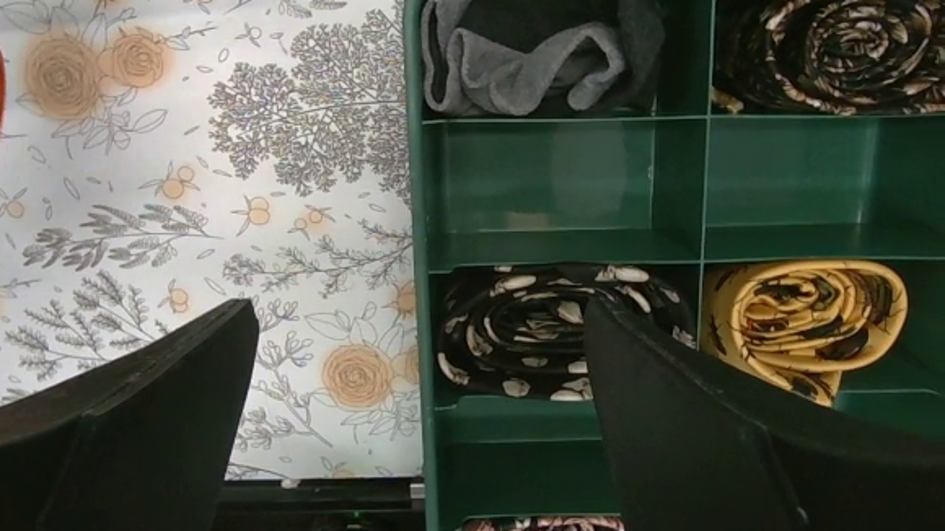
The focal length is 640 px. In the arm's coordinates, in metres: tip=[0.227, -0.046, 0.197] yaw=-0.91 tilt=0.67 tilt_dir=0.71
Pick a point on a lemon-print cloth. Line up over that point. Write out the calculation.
Lemon-print cloth: pixel (799, 324)
Spot straight below the gripper: (431, 227)
Offset right in the picture ≈ 0.168 m
Offset up in the picture ≈ -0.052 m
Picture right, in the arm's axes = (cos(yaw), sin(yaw)) = (cos(-0.91), sin(-0.91)) = (0.614, -0.790)
Picture up, in the arm's axes = (-sin(yaw), cos(yaw)) = (0.790, 0.614)
Move = offset right * picture right + offset up * picture up = 0.168 * (0.614, -0.790) + (-0.052) * (0.790, 0.614) = (0.062, -0.165) m
Target = tip + move = (0.227, -0.046) + (0.062, -0.165) = (0.289, -0.211) m
Distance to move = sqrt(0.062^2 + (-0.165)^2) = 0.176 m
Lined up already (within 0.02 m)? 0.176 >= 0.02, so no
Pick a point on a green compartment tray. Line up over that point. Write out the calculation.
Green compartment tray: pixel (678, 189)
Spot straight below the gripper: (431, 227)
Offset right in the picture ≈ 0.110 m
Offset up in the picture ≈ 0.009 m
Picture right, in the arm's axes = (cos(yaw), sin(yaw)) = (cos(-0.91), sin(-0.91)) = (0.614, -0.790)
Picture up, in the arm's axes = (-sin(yaw), cos(yaw)) = (0.790, 0.614)
Move = offset right * picture right + offset up * picture up = 0.110 * (0.614, -0.790) + 0.009 * (0.790, 0.614) = (0.075, -0.081) m
Target = tip + move = (0.227, -0.046) + (0.075, -0.081) = (0.302, -0.127) m
Distance to move = sqrt(0.075^2 + (-0.081)^2) = 0.110 m
Lined up already (within 0.02 m)? 0.110 >= 0.02, so no
